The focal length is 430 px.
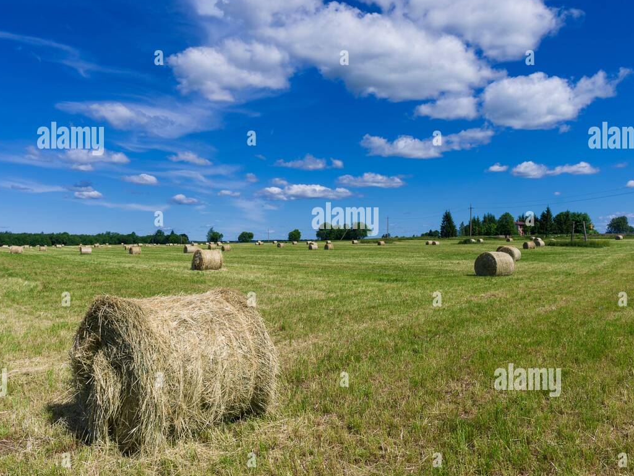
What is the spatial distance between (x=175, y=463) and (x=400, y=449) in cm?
259

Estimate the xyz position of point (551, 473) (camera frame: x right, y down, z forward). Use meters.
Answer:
(2.49, 2.50, 4.37)

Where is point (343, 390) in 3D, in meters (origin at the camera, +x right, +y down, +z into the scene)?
(0.44, 2.49, 6.94)

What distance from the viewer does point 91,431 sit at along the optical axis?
18.8 feet

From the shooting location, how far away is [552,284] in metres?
19.5

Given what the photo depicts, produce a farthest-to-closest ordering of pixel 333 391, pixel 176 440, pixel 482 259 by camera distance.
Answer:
pixel 482 259 > pixel 333 391 > pixel 176 440

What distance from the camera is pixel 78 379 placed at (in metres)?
6.21

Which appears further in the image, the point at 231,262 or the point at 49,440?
the point at 231,262

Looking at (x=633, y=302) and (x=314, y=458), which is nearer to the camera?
(x=314, y=458)

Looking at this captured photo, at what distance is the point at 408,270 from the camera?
96.0 feet

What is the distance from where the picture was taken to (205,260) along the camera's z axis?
103 feet

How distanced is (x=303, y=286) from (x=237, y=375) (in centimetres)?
1425

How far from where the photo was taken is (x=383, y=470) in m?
4.58

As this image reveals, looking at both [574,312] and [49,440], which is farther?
[574,312]

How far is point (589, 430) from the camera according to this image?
524cm

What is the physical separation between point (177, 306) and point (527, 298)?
44.7 feet

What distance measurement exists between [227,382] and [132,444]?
1307 mm

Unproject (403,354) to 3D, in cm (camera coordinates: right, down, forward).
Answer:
(181, 242, 882)

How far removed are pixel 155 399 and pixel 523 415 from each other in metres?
4.87

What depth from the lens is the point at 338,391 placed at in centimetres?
691

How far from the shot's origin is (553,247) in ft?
206

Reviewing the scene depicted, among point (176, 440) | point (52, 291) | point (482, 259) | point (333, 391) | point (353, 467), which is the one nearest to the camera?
point (353, 467)

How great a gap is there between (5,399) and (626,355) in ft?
36.4
